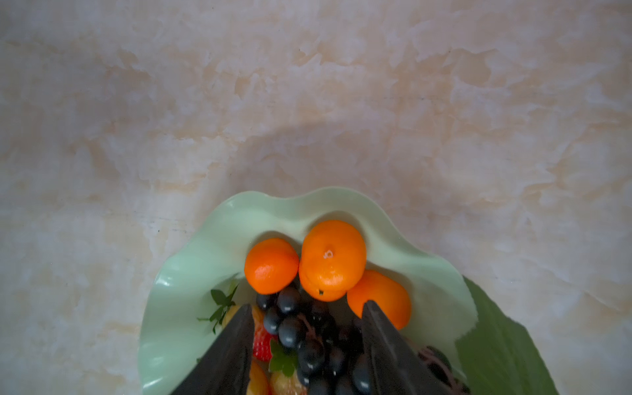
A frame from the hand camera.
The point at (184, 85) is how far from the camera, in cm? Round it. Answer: Roughly 22 cm.
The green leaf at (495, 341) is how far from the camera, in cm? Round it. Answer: Roughly 10 cm.
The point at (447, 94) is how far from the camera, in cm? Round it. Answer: Roughly 18 cm.
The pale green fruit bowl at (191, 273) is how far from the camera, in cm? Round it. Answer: Roughly 17 cm.
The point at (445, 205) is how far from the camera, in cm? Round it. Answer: Roughly 18 cm.
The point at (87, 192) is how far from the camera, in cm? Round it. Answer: Roughly 24 cm.
